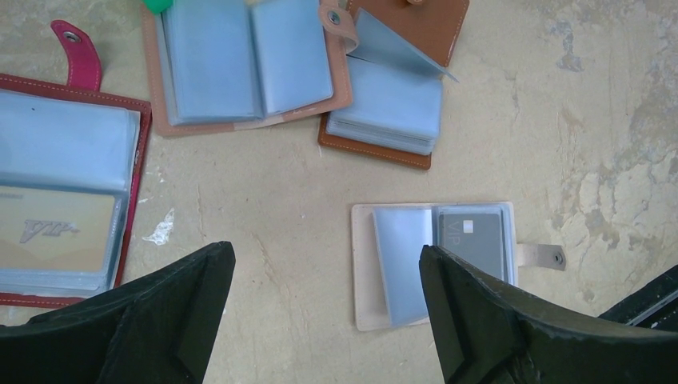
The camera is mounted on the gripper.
Query: When laying out callouts, which side of the brown wallet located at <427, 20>, left or right, is farther from the gripper?
A. left B. right
Result: B
Query: Ranked by vertical place in the image, with rank 1 nearest the top edge, which of the dark grey card located at <469, 231> or the brown wallet has the lower-numbered rank?
A. the brown wallet B. the dark grey card
Result: A
Query: Sliding the camera sideways to centre the dark grey card located at <469, 231>, which way should it move, right or left?
A. left B. right
Result: B
Query: Which of the brown wallet or the dark grey card located at <469, 231> would a wiper moving downward from the image's top border reach sooner?
A. the dark grey card B. the brown wallet
Result: B
